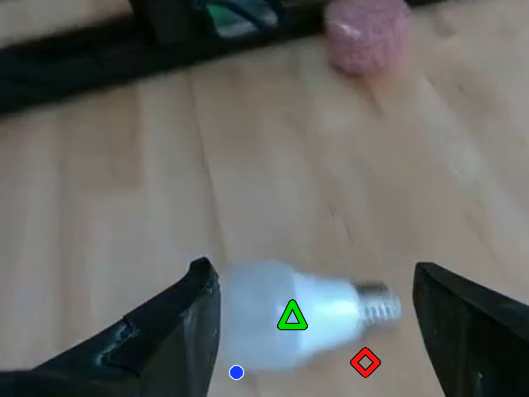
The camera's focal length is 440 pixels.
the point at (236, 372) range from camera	0.228 metres
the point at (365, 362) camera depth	0.221 metres
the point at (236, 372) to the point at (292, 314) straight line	0.056 metres
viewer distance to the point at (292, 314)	0.198 metres
